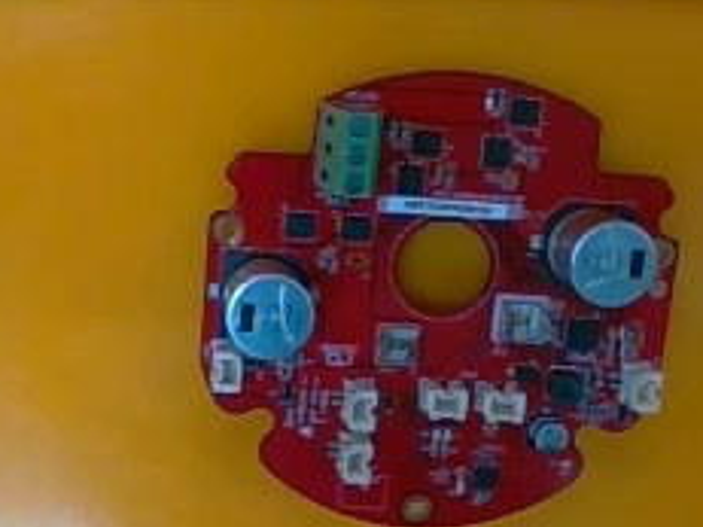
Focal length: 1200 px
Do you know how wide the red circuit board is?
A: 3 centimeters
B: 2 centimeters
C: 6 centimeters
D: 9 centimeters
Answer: D: 9 centimeters
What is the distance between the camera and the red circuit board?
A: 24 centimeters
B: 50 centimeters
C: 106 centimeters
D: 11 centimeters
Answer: A: 24 centimeters
